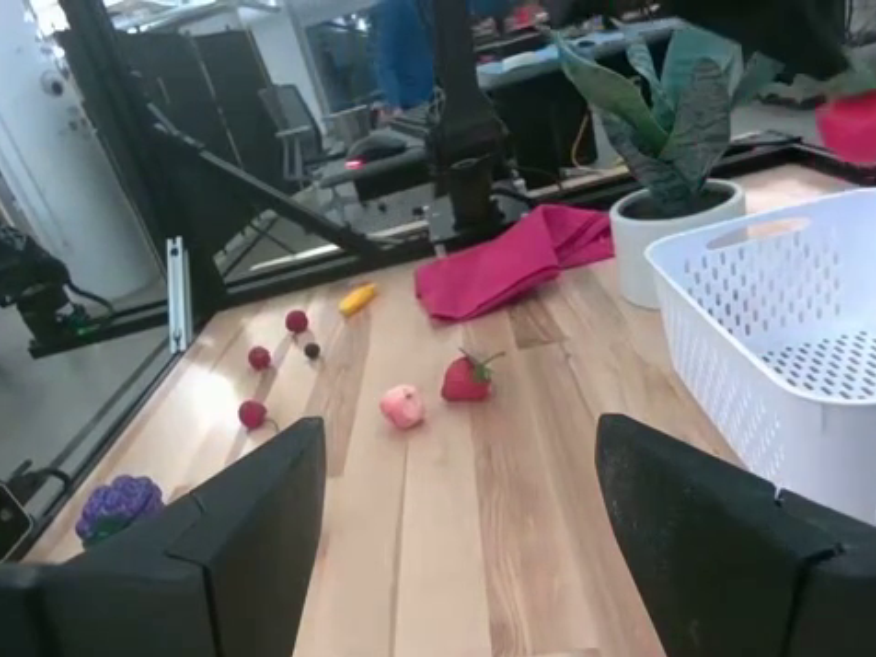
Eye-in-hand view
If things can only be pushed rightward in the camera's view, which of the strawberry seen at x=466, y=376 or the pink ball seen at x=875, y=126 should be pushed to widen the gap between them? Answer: the pink ball
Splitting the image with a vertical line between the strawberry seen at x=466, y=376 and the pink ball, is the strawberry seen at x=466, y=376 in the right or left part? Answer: left
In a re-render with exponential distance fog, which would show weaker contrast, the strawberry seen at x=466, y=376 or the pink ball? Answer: the strawberry
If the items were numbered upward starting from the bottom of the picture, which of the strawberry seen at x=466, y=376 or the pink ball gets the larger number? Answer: the pink ball
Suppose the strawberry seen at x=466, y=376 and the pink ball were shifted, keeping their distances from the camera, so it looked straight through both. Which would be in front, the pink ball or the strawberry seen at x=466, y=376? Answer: the pink ball
